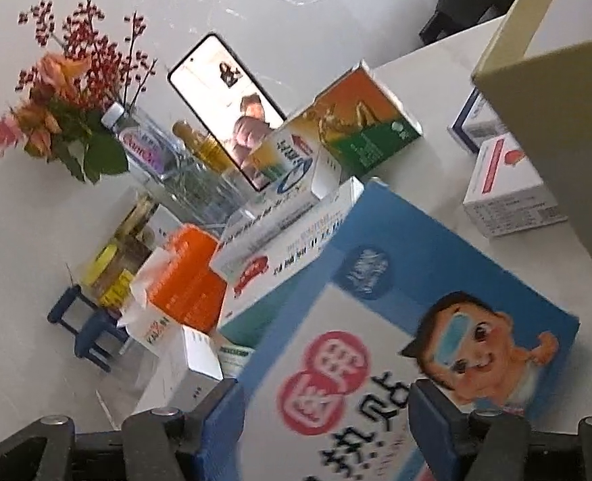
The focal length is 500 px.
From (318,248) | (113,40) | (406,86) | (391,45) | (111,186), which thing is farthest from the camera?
(391,45)

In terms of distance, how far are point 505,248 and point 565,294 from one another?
58 millimetres

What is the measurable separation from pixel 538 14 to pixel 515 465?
178 mm

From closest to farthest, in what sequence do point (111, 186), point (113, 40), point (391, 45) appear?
point (113, 40), point (111, 186), point (391, 45)

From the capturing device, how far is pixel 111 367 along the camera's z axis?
2.243 feet

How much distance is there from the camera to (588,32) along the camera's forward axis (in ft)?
0.639

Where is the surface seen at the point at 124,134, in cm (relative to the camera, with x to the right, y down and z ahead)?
(-21.6, -13.6, 60.6)

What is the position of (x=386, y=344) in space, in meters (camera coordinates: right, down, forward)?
(0.029, 0.033, 0.158)

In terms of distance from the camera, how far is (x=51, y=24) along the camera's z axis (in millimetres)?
627

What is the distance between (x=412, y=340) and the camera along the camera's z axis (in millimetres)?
160

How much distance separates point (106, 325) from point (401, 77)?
0.519m

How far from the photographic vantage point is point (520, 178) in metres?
0.245

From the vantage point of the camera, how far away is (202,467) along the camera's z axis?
3.80 inches

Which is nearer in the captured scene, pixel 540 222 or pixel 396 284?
pixel 396 284

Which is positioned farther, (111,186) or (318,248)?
(111,186)

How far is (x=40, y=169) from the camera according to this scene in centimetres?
70.7

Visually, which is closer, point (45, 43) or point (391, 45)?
point (45, 43)

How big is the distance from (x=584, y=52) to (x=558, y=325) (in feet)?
0.340

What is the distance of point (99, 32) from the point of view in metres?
0.634

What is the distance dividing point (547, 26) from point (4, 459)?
0.225 metres

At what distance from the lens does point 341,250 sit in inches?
6.08

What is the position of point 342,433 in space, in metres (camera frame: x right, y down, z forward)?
(0.014, 0.061, 0.152)

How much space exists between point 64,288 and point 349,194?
54.2cm
